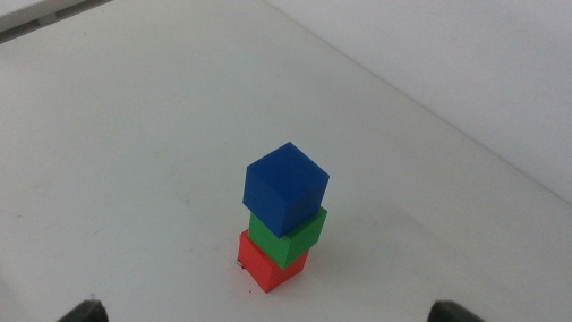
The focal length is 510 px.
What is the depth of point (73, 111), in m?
0.656
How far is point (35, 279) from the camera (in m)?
0.511
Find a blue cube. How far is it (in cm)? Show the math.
Position in the image: (286, 185)
Endpoints: (257, 216), (310, 160)
Size in the image = sqrt((310 - 257)**2 + (216 - 160)**2) = 77 px
True size ~ 6.7 cm
Distance = focal length * true size / size in the image = 510 * 6.7 / 77 = 44.4 cm
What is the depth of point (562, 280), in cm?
57.5
